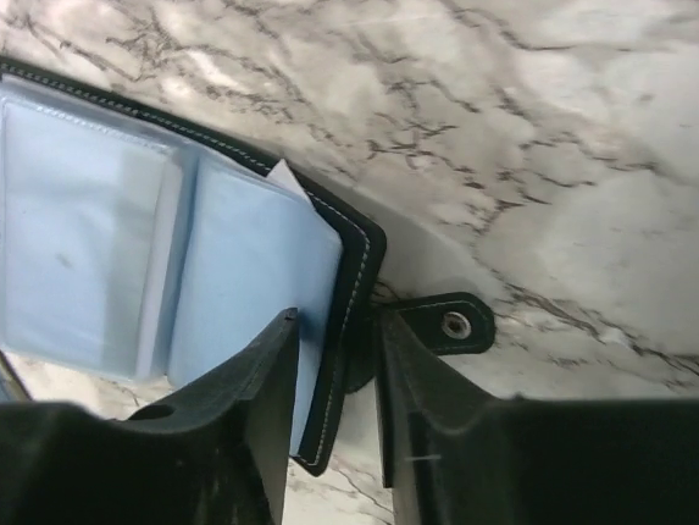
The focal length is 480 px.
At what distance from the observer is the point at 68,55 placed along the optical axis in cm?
15.9

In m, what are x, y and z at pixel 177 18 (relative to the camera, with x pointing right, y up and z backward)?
(-0.052, 0.074, -0.145)

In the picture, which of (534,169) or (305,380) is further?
(305,380)

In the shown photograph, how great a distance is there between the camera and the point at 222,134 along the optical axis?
0.501 feet

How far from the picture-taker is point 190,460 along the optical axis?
0.169 ft

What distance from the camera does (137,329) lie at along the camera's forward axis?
17.3 centimetres

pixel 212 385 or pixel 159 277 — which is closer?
pixel 212 385

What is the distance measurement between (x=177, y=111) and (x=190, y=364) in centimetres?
9.0

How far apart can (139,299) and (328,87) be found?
0.319 ft

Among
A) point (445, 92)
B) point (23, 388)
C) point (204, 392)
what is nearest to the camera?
point (204, 392)

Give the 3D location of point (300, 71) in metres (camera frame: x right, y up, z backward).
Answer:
(-0.014, 0.057, -0.141)

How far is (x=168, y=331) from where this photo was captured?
0.586ft

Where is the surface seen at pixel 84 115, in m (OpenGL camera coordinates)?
(-0.082, 0.046, -0.149)

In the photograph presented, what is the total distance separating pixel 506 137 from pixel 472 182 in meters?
0.016

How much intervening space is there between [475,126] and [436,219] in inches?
1.16

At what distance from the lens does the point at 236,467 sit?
6.8 centimetres

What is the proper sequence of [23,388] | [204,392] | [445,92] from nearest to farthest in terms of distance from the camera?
[204,392] → [445,92] → [23,388]

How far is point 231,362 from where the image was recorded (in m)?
0.102

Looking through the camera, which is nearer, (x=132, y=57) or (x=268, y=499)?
(x=268, y=499)

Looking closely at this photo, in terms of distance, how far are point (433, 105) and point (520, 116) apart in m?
0.024

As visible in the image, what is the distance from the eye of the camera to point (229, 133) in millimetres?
154

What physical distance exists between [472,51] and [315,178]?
0.059 metres

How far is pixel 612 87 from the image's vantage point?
12.1 cm
